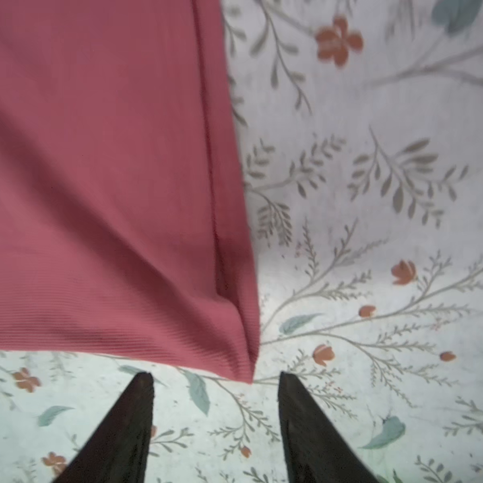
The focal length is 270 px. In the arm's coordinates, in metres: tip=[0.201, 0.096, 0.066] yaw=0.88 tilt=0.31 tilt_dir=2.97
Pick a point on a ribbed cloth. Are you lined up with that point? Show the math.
Ribbed cloth: pixel (40, 220)
Spot straight below the gripper: (229, 313)
Offset right in the image: about -0.098 m
Offset up in the image: about 0.048 m
Image right, in the arm's axes = (cos(yaw), sin(yaw)) = (cos(0.88), sin(0.88)) = (0.637, 0.771)
Image up, in the arm's axes = (-sin(yaw), cos(yaw)) = (-0.771, 0.637)
Move = offset right * image right + offset up * image up = -0.098 * (0.637, 0.771) + 0.048 * (-0.771, 0.637) = (-0.099, -0.045) m
Target = tip + move = (0.201, 0.096) + (-0.099, -0.045) = (0.102, 0.051) m
Length of the move = sqrt((-0.099)^2 + (-0.045)^2) = 0.109 m
Lined up (within 0.02 m)? 0.109 >= 0.02, so no
